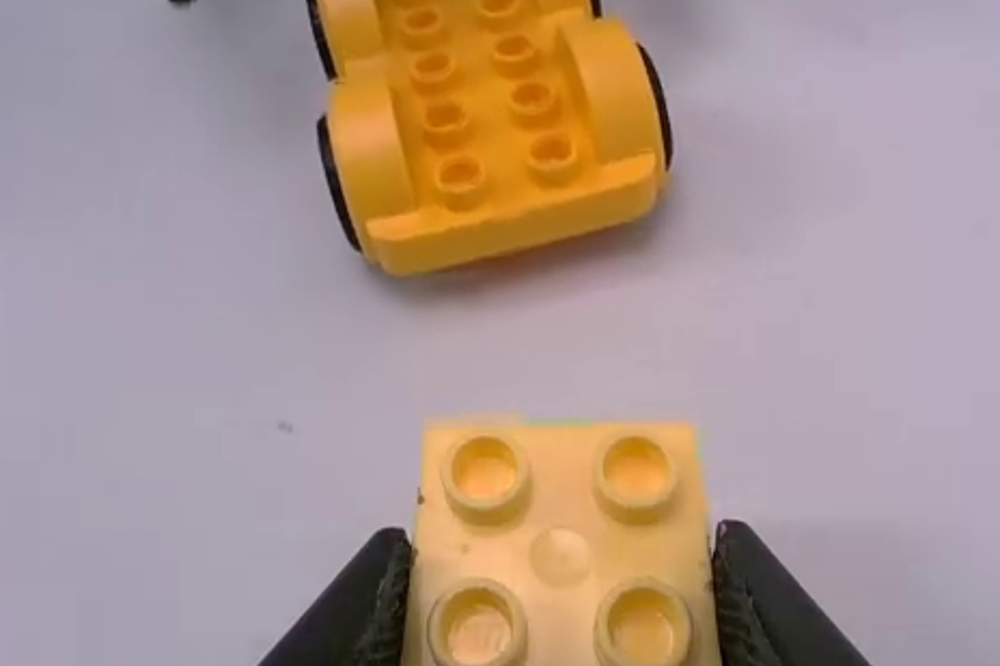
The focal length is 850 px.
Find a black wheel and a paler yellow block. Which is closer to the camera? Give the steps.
Black wheel: pixel (326, 145), depth ≈ 14.8 cm
Paler yellow block: pixel (561, 630), depth ≈ 8.4 cm
Comparison: 8.4 < 14.8
Closer: paler yellow block
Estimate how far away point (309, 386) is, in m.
0.147
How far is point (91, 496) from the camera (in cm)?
13.8
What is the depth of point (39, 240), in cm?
17.9
